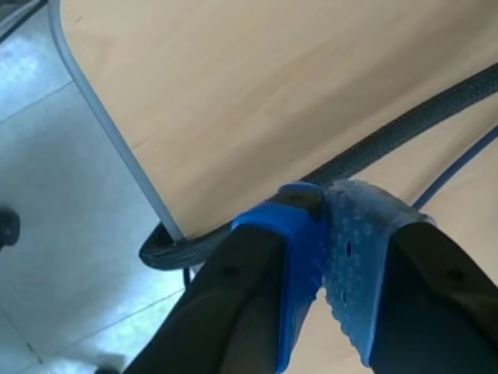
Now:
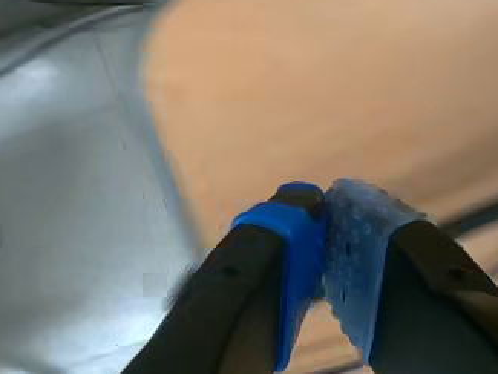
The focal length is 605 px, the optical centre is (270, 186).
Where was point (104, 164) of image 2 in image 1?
[98, 129]
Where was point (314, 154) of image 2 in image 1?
[248, 80]
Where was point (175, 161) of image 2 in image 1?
[115, 109]
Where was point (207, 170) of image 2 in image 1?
[147, 113]
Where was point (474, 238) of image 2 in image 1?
[421, 140]
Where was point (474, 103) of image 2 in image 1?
[398, 5]
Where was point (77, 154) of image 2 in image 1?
[69, 123]
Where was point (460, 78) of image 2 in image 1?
out of view
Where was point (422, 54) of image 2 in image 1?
out of view
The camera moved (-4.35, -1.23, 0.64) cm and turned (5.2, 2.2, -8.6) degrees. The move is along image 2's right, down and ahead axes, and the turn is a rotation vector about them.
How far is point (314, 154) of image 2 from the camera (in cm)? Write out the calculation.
In image 1: (248, 80)
Lens distortion: small
Without the rotation = (248, 80) rotated by (-5.2, -2.2, 8.6) degrees = (237, 132)
Parallax in x = 237 − 314 = -77 px
Pixels from centre = 237 − 270 = -33 px
Depth = (focal length × move right − pixels from centre × move ahead) ÷ parallax = (605 × (-4.35) − (-33) × 0.64) ÷ (-77) = (-2631.75 − (-21.12)) ÷ (-77) = -2610.63 ÷ (-77) = 33.9 cm
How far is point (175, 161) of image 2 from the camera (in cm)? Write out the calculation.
In image 1: (115, 109)
Lens distortion: small
Without the rotation = (115, 109) rotated by (-5.2, -2.2, 8.6) degrees = (101, 140)
Parallax in x = 101 − 175 = -74 px
Pixels from centre = 101 − 270 = -169 px
Depth = (focal length × move right − pixels from centre × move ahead) ÷ parallax = (605 × (-4.35) − (-169) × 0.64) ÷ (-74) = (-2631.75 − (-108.16)) ÷ (-74) = -2523.59 ÷ (-74) = 34.1 cm
